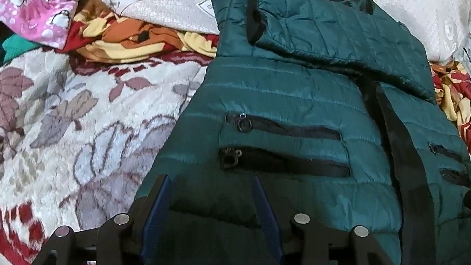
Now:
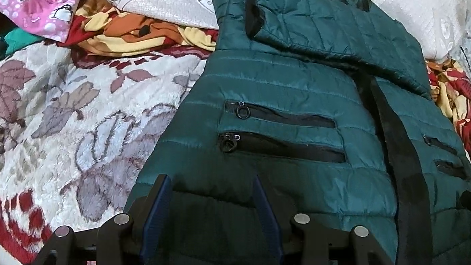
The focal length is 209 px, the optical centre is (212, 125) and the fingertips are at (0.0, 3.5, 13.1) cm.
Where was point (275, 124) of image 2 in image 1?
[278, 137]
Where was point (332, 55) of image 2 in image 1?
[337, 61]
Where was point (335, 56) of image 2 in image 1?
[339, 61]
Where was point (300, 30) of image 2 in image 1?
[303, 35]
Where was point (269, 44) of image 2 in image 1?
[271, 50]
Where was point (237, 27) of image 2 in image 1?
[238, 33]
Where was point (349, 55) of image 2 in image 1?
[354, 60]
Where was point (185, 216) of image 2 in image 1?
[186, 234]
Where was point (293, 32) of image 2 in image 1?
[296, 37]
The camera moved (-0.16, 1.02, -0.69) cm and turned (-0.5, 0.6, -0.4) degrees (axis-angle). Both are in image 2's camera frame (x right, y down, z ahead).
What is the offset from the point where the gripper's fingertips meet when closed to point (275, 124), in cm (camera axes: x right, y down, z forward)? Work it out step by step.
In image 1: (278, 137)
Lens distortion: small
Corrected for the turn = (278, 137) rotated by (0.5, -0.6, 0.4) degrees = (275, 136)
Disparity in y = 136 - 124 = 12 px
Pixels from centre = 136 - 125 = 11 px
Depth = (focal length * move down - pixels from centre * move ahead) / disparity = (209 * 1.02 - 11 * (-0.69)) / 12 = (213.18 - (-7.59)) / 12 = 220.77 / 12 = 18.4 cm
Right of the camera ~ 5.7 cm
Down from the camera ~ -0.1 cm
Offset = (right, down, depth) - fingertips = (5.7, -0.1, 18.4) - (0.0, 3.5, 13.1) = (5.7, -3.6, 5.3) cm
Between the fingers? no
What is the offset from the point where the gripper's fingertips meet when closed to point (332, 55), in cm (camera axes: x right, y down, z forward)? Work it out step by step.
In image 1: (337, 61)
Lens distortion: too large to triangulate
Depth by eye ~ 24.9 cm
Right of the camera ~ 17.0 cm
Down from the camera ~ -10.0 cm
Offset = (right, down, depth) - fingertips = (17.0, -10.0, 24.9) - (0.0, 3.5, 13.1) = (17.0, -13.5, 11.8) cm
Between the fingers? no
